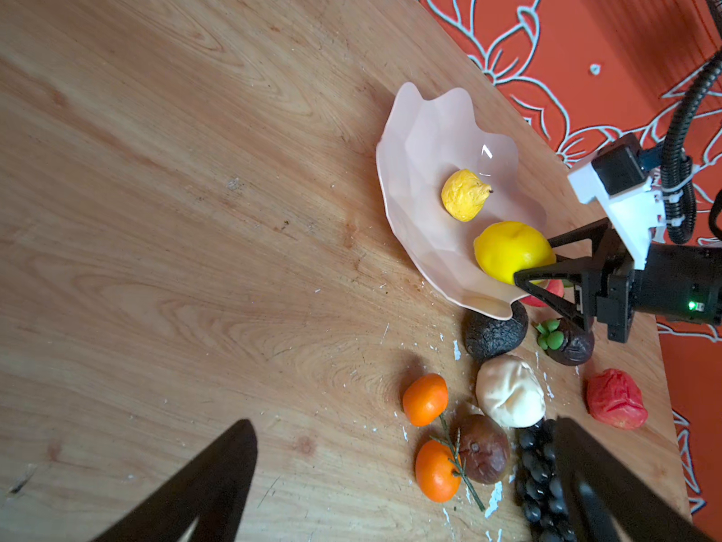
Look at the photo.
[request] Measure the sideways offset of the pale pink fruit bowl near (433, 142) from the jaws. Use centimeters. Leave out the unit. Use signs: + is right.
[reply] 4.0
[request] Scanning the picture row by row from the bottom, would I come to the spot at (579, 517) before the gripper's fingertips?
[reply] yes
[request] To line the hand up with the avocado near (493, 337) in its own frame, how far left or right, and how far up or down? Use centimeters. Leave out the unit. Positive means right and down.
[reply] (9.7, 12.0)
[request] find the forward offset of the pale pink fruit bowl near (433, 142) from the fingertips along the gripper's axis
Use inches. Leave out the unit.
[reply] 12.9
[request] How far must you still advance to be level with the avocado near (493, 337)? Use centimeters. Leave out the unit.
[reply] 18.7
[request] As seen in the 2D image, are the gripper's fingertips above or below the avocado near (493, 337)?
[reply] below
